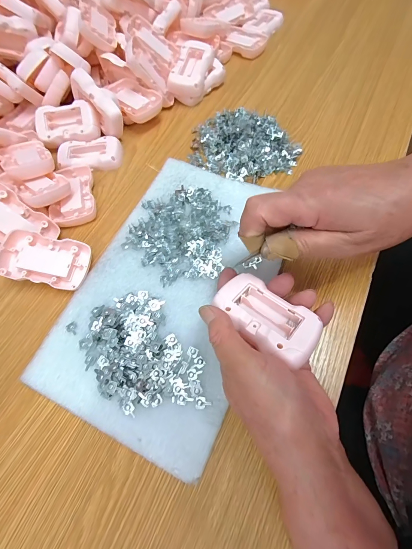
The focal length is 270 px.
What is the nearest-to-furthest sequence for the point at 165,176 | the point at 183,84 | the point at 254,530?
the point at 254,530, the point at 165,176, the point at 183,84

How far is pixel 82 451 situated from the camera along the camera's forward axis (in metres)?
0.234

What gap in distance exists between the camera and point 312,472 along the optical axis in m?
0.159

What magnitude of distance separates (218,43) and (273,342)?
1.711 ft

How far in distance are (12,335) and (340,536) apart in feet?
1.056

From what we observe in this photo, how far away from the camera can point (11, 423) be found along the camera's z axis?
0.816 feet

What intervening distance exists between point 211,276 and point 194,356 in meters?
0.083

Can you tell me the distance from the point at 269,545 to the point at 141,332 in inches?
7.56

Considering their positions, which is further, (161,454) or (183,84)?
(183,84)

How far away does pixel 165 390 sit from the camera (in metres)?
0.240

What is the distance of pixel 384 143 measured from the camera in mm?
370

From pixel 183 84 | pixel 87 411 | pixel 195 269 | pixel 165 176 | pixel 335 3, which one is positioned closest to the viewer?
pixel 87 411

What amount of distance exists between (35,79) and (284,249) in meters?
0.463

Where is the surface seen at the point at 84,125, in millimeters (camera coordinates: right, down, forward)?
(-171, -210, 386)

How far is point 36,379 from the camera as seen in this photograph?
25.5cm

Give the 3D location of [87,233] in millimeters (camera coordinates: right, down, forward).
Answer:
(-147, -50, 339)

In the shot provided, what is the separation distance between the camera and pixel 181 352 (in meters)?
0.254

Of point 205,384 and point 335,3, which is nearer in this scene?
point 205,384

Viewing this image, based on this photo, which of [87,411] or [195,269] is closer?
[87,411]

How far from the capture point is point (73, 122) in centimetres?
39.1

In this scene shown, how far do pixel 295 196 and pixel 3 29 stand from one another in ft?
1.645

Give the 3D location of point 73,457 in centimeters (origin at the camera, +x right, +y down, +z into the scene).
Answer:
(-11.3, 15.7, 23.3)

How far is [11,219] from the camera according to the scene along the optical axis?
30.3 centimetres
